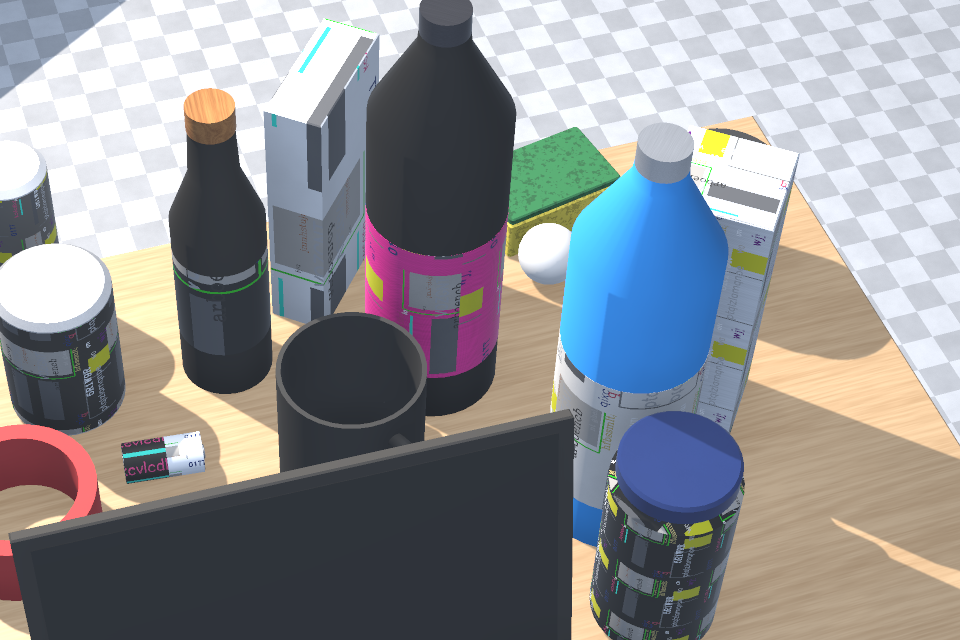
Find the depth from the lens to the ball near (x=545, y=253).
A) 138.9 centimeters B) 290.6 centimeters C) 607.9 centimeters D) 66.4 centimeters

A

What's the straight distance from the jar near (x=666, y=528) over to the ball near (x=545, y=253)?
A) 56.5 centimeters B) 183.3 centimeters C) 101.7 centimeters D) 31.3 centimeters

D

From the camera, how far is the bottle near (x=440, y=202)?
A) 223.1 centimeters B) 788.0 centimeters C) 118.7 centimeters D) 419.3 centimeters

C

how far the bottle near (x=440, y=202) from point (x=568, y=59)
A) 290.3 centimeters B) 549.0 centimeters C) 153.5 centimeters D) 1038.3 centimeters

C

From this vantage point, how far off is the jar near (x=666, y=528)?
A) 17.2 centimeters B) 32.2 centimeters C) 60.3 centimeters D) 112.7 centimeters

D

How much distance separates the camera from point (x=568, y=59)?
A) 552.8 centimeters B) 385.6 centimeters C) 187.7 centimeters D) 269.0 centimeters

D

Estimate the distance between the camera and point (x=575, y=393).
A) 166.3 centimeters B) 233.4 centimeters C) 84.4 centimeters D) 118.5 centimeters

D

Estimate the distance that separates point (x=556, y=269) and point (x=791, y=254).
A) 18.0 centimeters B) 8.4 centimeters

A

